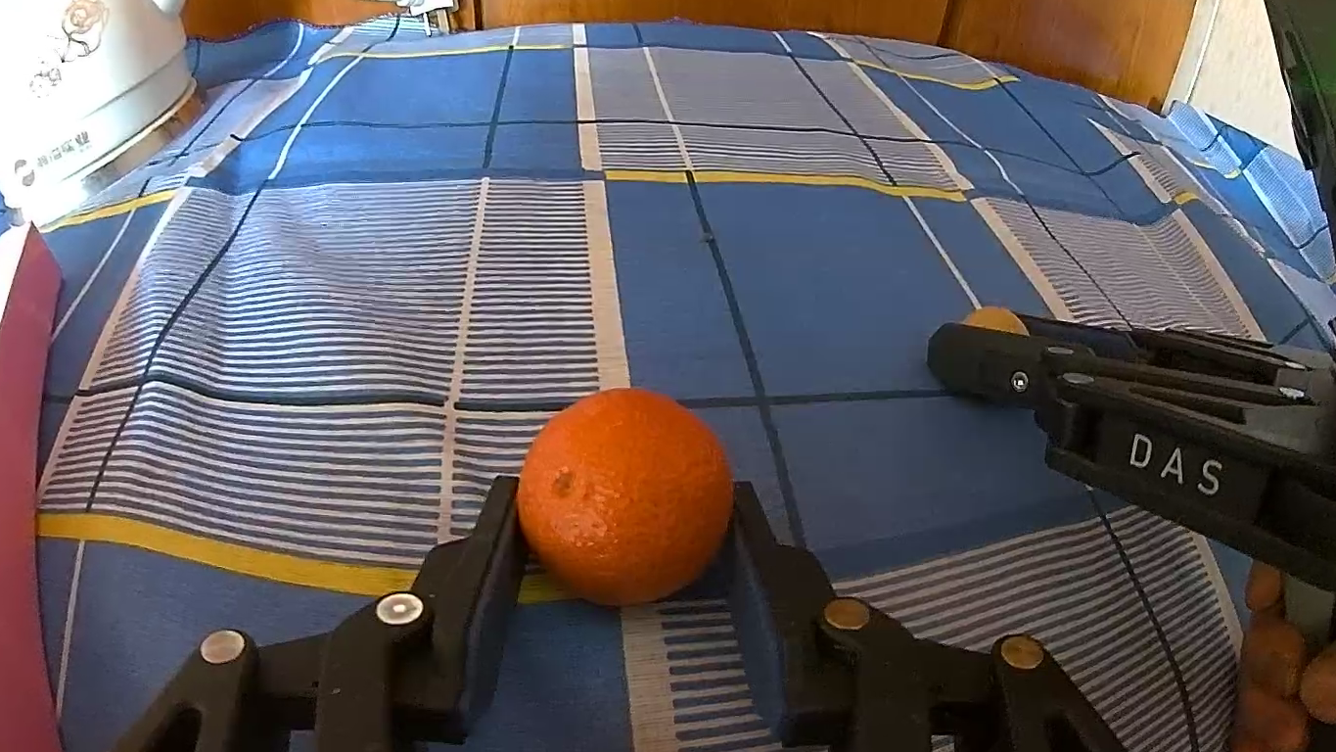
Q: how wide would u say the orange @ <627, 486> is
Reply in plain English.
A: Measured across, the orange @ <627, 486> comes to 3.7 cm.
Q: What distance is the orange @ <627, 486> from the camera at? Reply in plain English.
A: The estimated depth of the orange @ <627, 486> from the camera is 9.5 cm.
